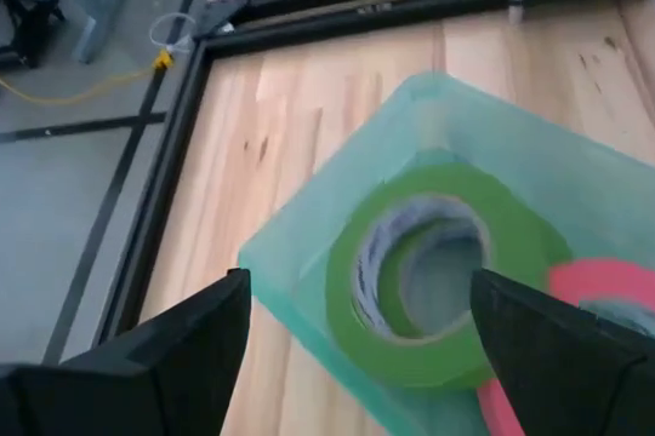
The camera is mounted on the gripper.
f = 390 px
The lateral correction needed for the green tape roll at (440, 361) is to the right.
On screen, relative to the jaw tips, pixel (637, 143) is higher.
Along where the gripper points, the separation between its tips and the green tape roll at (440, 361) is 4.3 centimetres.
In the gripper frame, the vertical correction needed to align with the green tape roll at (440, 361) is 6.0 centimetres down.
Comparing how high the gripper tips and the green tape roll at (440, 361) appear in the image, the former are higher.
